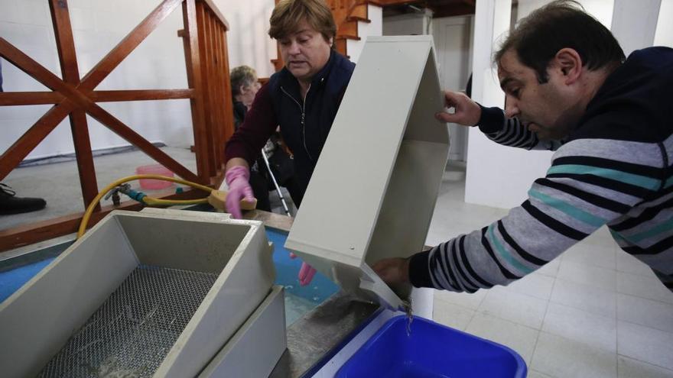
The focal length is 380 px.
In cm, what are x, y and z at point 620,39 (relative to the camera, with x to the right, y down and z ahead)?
(201, -106, 267)

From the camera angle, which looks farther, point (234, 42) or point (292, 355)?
point (234, 42)

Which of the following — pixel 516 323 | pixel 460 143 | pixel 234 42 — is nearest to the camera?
pixel 516 323

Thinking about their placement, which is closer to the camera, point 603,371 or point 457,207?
point 603,371

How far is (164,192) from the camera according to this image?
6.57ft

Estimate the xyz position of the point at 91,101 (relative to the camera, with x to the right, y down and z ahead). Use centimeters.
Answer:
(-107, -38, 164)

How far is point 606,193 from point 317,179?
17.8 inches

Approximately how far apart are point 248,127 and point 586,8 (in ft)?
11.9

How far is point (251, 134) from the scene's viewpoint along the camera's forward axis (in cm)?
139

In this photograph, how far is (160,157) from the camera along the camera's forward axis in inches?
80.4

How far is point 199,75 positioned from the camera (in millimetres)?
2223

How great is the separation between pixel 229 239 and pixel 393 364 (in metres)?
0.46

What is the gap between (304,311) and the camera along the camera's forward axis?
3.44 feet

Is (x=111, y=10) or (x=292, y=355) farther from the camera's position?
(x=111, y=10)

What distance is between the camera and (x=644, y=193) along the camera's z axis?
22.6 inches

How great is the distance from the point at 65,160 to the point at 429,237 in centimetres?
357

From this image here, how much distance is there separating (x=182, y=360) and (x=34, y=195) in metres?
2.79

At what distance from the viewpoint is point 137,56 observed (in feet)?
13.3

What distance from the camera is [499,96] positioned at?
11.5 ft

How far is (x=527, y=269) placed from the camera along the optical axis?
0.64 metres

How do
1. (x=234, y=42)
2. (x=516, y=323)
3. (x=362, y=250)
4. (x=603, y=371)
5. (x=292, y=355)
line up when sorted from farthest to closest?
1. (x=234, y=42)
2. (x=516, y=323)
3. (x=603, y=371)
4. (x=292, y=355)
5. (x=362, y=250)

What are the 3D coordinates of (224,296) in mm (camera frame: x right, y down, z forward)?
(-172, 165, 579)

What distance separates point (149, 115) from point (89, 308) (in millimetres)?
4185
